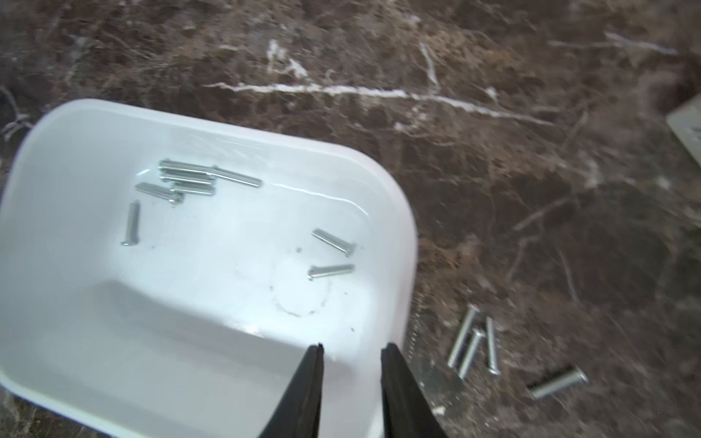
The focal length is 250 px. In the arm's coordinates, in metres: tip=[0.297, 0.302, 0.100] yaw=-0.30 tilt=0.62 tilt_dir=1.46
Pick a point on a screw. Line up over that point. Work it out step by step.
Screw: at (132, 219)
Where the gripper would land: (363, 313)
Gap right in the image ≈ -0.193 m
Gap up in the image ≈ 0.064 m
Image right, in the arm's axes = (cos(yaw), sin(yaw)) = (cos(-0.30), sin(-0.30)) = (0.955, -0.296)
Image up, in the arm's axes = (-sin(yaw), cos(yaw)) = (0.296, 0.955)
Move = gap right · image right + gap up · image up = -0.193 · (0.955, -0.296) + 0.064 · (0.296, 0.955) = (-0.165, 0.118) m
New position = tip + move = (0.297, 0.302) + (-0.165, 0.118) = (0.132, 0.420) m
Distance to move = √((-0.165)² + 0.118²) = 0.203 m
Lined up before the move (within 0.02 m)? 0.203 ≥ 0.02, so no
